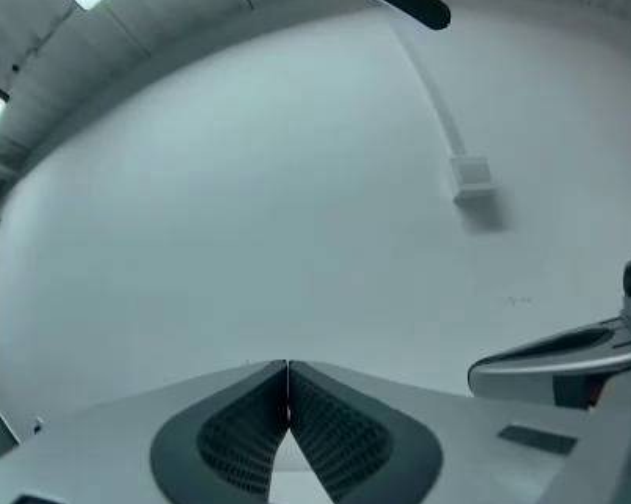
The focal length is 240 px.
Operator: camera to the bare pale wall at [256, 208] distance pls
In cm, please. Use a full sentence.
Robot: The range from the camera to the bare pale wall at [256, 208] is 57.2 centimeters.
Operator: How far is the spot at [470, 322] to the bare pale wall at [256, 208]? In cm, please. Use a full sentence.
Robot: The 3D distance between the spot at [470, 322] and the bare pale wall at [256, 208] comes to 53.5 centimeters.
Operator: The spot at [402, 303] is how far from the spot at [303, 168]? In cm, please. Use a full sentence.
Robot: The distance from the spot at [303, 168] to the spot at [402, 303] is 38.7 centimeters.
